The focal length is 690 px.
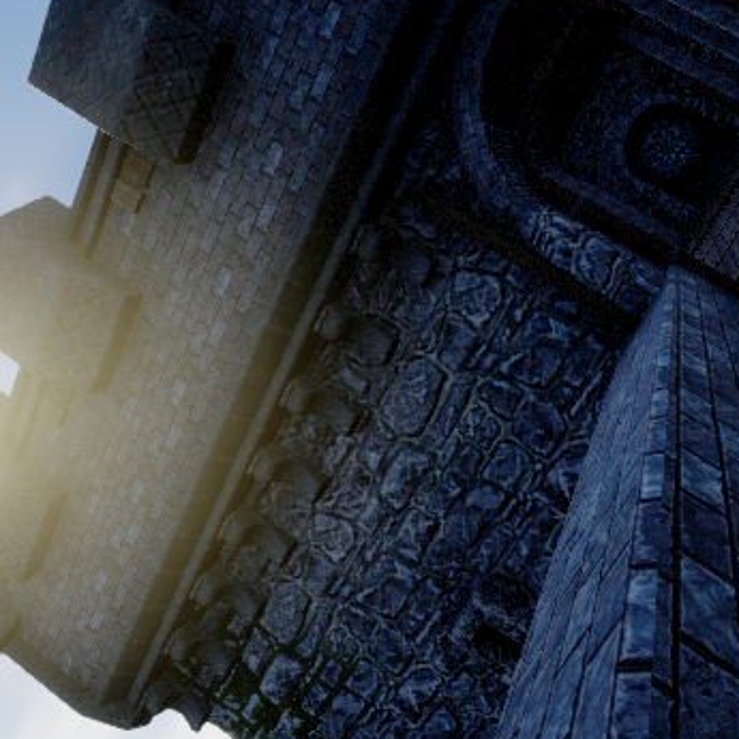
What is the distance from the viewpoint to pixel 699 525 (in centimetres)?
203

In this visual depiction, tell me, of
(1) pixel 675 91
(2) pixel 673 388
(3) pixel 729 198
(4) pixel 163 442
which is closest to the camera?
(2) pixel 673 388

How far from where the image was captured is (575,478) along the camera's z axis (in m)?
7.20

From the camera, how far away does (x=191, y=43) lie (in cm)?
677

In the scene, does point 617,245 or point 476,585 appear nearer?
point 617,245

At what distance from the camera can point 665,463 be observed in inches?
91.0

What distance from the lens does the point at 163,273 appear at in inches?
320

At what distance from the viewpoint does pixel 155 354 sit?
8.49m

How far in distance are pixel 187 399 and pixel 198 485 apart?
1.03m

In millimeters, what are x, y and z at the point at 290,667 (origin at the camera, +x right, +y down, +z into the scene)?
(-913, 3720, 9579)

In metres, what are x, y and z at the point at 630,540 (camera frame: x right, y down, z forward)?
(0.76, 0.49, 1.95)

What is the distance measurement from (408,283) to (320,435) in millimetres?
2191

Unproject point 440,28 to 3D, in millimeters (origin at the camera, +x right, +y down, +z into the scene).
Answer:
(659, -3210, 6080)

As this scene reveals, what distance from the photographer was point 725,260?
10797 millimetres

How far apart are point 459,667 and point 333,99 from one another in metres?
6.56

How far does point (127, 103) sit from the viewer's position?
23.3ft

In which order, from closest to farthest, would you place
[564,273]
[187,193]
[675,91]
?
1. [564,273]
2. [187,193]
3. [675,91]

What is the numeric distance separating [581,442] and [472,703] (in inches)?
142

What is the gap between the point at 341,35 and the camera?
645 cm

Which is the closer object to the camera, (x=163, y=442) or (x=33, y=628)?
(x=163, y=442)

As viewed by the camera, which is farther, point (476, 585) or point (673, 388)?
point (476, 585)

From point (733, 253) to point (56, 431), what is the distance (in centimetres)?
1011

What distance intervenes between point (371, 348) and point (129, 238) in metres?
3.05
